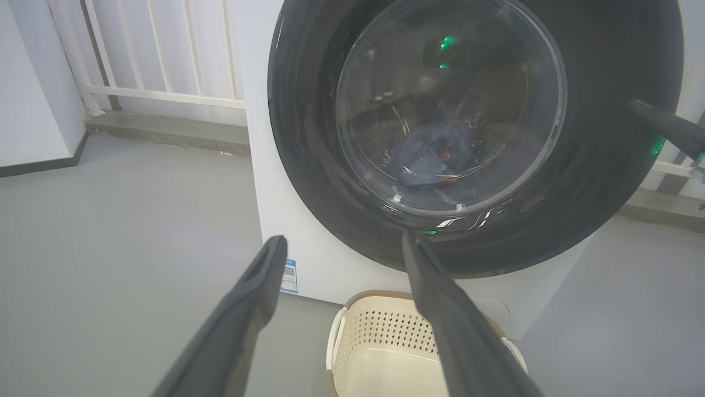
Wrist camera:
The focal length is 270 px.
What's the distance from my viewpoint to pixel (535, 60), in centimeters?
33
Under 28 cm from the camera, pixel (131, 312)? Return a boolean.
false
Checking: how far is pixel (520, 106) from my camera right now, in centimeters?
36
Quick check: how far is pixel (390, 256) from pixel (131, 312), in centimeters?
61
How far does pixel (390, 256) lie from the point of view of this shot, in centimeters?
48
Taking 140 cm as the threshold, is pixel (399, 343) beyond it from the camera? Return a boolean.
false
